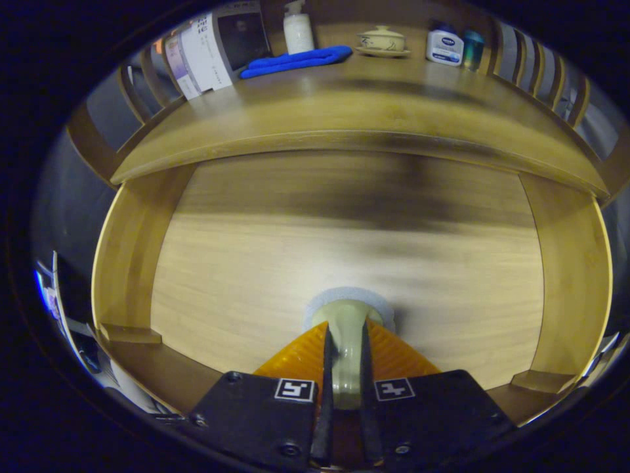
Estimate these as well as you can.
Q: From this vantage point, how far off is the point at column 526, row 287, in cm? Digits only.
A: 13.1
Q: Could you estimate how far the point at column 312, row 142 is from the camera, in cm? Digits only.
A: 11.1
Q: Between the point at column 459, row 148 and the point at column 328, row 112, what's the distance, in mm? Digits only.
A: 84
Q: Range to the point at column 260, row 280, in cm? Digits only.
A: 20.1
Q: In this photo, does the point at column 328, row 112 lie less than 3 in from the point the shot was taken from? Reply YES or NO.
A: NO
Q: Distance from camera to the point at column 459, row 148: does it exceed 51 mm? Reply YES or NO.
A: YES
